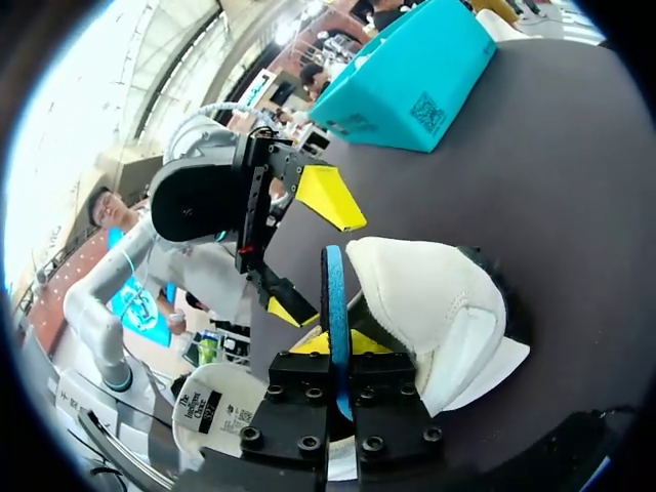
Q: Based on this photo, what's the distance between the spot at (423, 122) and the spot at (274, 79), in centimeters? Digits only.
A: 709.8
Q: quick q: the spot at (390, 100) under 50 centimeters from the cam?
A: Yes.
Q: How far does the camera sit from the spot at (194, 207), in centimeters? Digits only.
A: 13.9
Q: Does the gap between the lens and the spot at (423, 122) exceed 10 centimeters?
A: Yes.
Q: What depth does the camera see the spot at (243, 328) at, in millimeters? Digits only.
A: 2086
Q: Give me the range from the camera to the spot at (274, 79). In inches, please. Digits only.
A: 185.5
